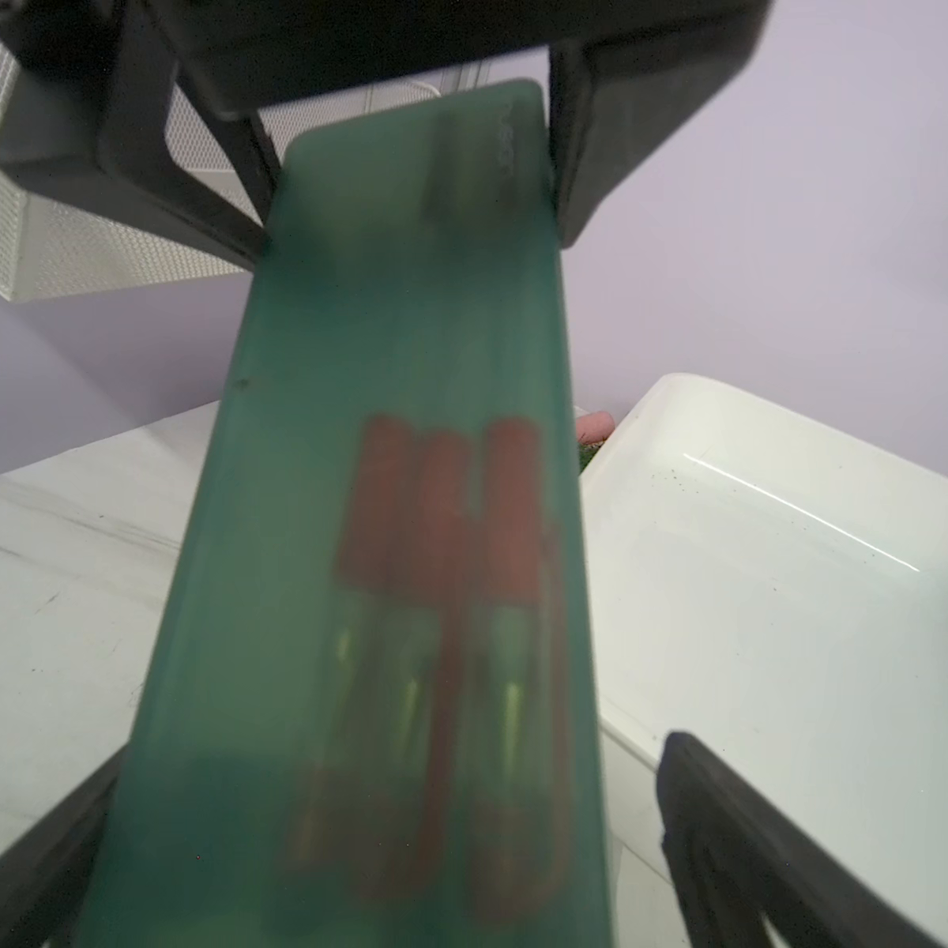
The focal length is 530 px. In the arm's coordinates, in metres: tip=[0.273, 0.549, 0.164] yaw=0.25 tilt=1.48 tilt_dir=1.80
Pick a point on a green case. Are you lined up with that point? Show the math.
Green case: at (456, 824)
Spot straight below the gripper: (405, 767)
Offset right in the picture ≈ 0.002 m
Offset up in the picture ≈ -0.020 m
Picture right, in the arm's axes = (cos(yaw), sin(yaw)) = (cos(0.25), sin(0.25)) = (0.969, 0.247)
Picture up, in the arm's axes = (-sin(yaw), cos(yaw)) = (-0.247, 0.969)
Move = offset right × picture right + offset up × picture up = 0.002 × (0.969, 0.247) + (-0.020) × (-0.247, 0.969) = (0.007, -0.019) m
Goal = tip + move = (0.273, 0.549) + (0.007, -0.019) = (0.280, 0.530) m
Distance to move = √(0.007² + (-0.019)²) = 0.02025 m
Lined up (within 0.02 m)? 0.02025 ≥ 0.02, so no
